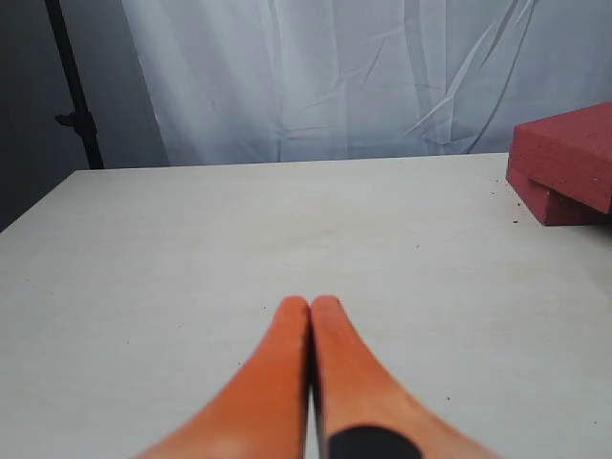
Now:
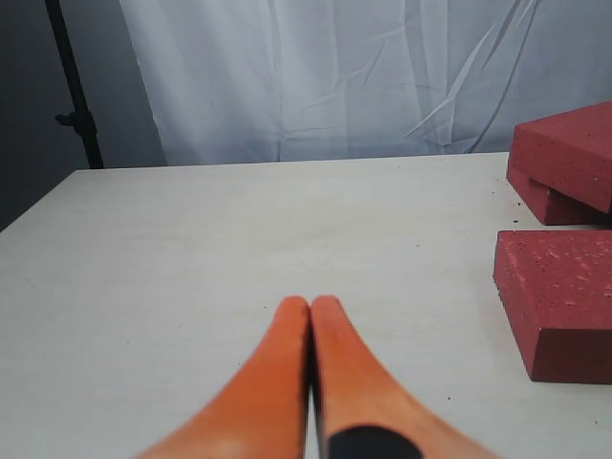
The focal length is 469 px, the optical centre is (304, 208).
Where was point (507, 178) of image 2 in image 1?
[506, 178]
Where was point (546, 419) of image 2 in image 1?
[545, 419]
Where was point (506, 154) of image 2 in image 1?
[506, 155]
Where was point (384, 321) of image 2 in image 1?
[385, 322]
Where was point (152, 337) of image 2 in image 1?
[153, 338]
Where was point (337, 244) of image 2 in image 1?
[337, 244]
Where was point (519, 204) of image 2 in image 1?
[519, 204]
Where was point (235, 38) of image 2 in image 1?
[235, 38]
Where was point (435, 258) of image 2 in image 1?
[435, 258]
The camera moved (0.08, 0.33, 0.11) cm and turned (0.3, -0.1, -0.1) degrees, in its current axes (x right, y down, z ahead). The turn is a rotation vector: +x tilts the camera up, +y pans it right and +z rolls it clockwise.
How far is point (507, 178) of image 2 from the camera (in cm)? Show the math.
In image 1: (506, 178)
Lens distortion: small
Corrected for the turn = (506, 178) rotated by (-0.3, 0.1, 0.1) degrees = (507, 181)
Parallax in y = 181 - 178 = 3 px, too small to triangulate
Estimated depth: about 59.1 cm
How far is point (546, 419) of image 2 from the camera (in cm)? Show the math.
In image 1: (545, 419)
Lens distortion: small
Corrected for the turn = (545, 419) rotated by (-0.3, 0.1, 0.1) degrees = (546, 423)
Parallax in y = 423 - 419 = 4 px, too small to triangulate
Estimated depth: about 30.1 cm
